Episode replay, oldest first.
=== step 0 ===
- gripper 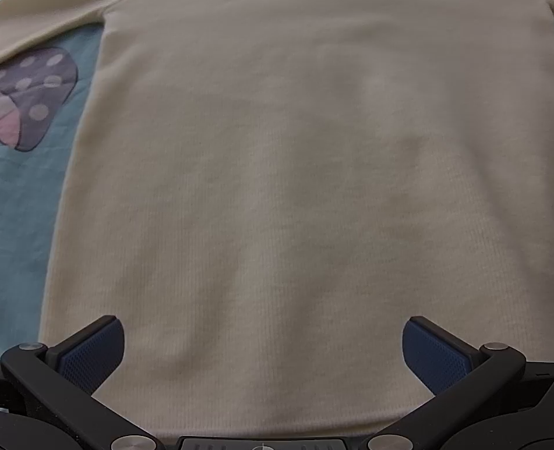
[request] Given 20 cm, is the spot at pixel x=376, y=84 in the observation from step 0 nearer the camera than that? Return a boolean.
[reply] false
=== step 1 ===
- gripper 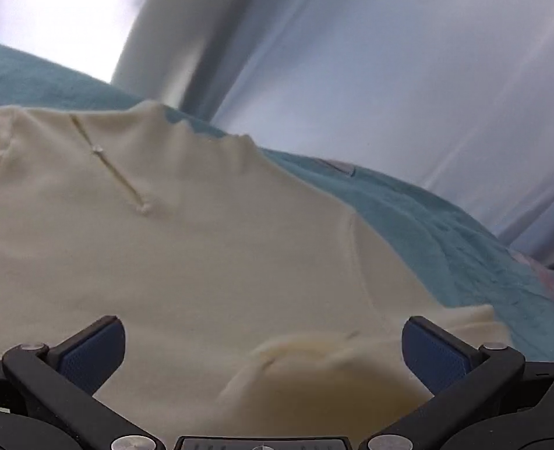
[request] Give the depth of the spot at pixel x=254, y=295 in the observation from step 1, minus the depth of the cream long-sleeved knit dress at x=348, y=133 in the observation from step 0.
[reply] 6 cm
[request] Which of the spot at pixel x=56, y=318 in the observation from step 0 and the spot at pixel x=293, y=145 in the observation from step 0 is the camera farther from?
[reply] the spot at pixel x=293, y=145 in the observation from step 0
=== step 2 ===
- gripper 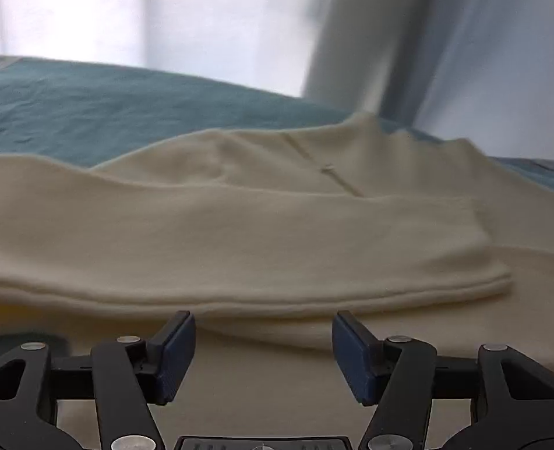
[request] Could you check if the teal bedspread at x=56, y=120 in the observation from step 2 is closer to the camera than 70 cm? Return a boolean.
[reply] true
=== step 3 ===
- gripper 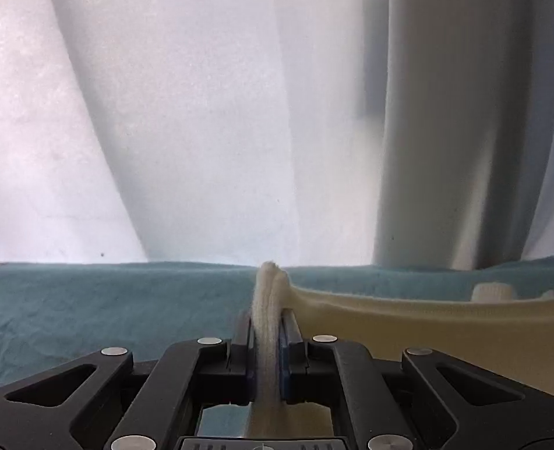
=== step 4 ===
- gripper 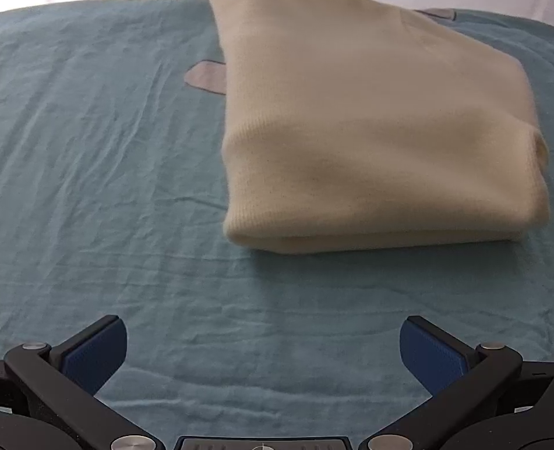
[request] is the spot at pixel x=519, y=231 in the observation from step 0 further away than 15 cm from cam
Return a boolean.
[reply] true
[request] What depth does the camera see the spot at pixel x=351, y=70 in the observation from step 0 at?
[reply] ~28 cm
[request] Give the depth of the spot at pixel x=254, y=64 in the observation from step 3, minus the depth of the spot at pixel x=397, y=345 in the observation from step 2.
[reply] 15 cm
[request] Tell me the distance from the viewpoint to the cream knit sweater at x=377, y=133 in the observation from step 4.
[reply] ~24 cm
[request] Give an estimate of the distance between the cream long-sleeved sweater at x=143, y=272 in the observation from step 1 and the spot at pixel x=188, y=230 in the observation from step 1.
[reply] ~6 cm
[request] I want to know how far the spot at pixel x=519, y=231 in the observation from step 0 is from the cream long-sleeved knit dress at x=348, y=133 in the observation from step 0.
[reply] ~12 cm
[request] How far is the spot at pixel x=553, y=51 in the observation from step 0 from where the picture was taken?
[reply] ~29 cm
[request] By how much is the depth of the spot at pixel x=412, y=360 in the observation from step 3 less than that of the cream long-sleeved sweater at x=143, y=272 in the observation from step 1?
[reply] 20 cm
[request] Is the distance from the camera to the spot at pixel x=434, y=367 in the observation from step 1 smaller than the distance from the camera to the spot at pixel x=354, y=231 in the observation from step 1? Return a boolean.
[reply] true
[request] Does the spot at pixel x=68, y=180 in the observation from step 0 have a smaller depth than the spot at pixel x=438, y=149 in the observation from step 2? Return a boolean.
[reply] true
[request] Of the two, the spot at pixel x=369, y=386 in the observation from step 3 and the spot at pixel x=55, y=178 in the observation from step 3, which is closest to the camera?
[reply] the spot at pixel x=369, y=386 in the observation from step 3
